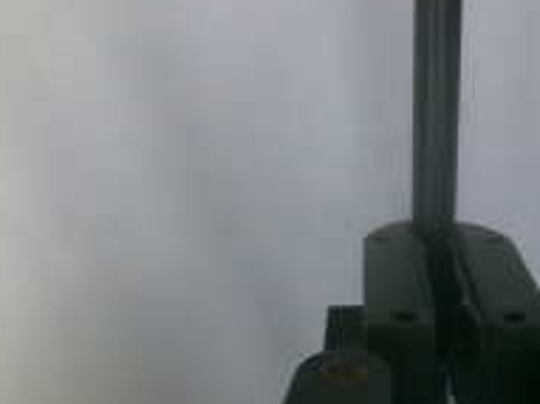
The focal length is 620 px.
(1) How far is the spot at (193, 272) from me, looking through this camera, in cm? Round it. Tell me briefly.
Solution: The range from the camera to the spot at (193, 272) is 14 centimetres.
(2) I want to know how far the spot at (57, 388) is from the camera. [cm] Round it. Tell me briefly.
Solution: The camera sees the spot at (57, 388) at a depth of 15 centimetres.
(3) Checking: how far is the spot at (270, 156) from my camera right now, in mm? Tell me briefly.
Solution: The estimated depth of the spot at (270, 156) from the camera is 139 millimetres.
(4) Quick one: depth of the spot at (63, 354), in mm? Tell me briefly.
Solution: The distance between the lens and the spot at (63, 354) is 147 millimetres.
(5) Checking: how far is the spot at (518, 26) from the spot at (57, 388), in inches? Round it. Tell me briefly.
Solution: As the crow flies, the spot at (518, 26) to the spot at (57, 388) is 5 inches.
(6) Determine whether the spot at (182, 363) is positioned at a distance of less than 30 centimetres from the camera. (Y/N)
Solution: Y
